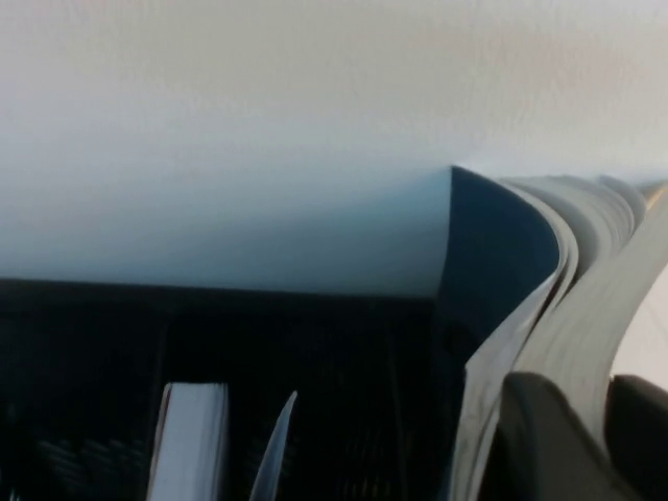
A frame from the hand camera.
How far is the spot at x=166, y=261 from me, looking through this camera? No need to be exact. Don't use digits.
twenty-four centimetres

What's the straight distance from the spot at x=25, y=191 over to the spot at x=166, y=261? No need to be exact. Don't use digits.
five centimetres

What is the depth value of the spot at x=25, y=191? No need to be exact. Don't use digits.
twenty-two centimetres

Could you estimate how far the spot at x=517, y=440 is from the camera? No need to be exact. Don't use digits.
ten centimetres

Depth-wise, which is further back, the spot at x=664, y=473 or the spot at x=336, y=218?
the spot at x=336, y=218

